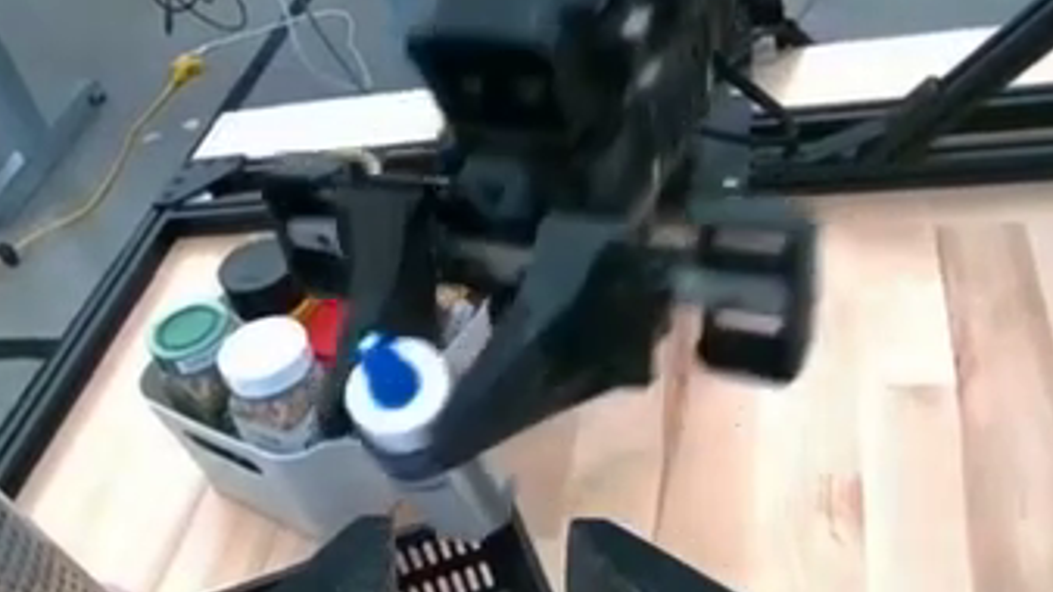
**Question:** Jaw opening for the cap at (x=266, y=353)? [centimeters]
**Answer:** 4.1 centimeters

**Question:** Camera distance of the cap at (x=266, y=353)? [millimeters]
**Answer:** 480 millimeters

